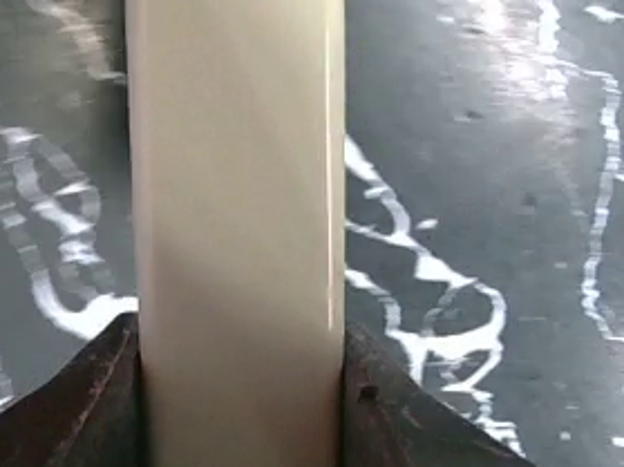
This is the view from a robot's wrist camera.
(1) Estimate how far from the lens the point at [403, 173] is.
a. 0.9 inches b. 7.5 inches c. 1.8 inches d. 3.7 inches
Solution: b
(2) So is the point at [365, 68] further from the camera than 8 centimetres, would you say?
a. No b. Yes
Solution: b
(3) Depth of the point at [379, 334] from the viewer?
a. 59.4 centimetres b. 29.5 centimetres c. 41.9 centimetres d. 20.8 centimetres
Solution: d
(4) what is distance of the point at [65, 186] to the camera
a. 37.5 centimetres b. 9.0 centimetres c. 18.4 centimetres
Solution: c
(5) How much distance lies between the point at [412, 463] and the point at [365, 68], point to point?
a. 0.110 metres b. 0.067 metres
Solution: a
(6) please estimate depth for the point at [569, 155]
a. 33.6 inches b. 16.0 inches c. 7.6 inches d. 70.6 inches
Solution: c
